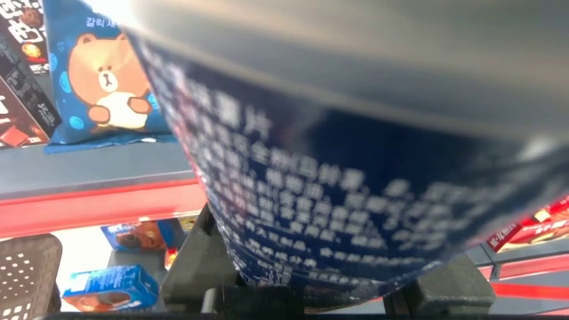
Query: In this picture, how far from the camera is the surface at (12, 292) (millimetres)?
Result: 298 millimetres
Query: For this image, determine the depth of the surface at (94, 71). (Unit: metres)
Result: 0.269 metres
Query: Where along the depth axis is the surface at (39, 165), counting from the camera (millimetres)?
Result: 305 millimetres
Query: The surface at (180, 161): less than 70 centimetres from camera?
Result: Yes
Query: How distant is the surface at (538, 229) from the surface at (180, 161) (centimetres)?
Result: 71.9 centimetres
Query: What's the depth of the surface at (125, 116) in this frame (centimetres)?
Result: 29.1 centimetres
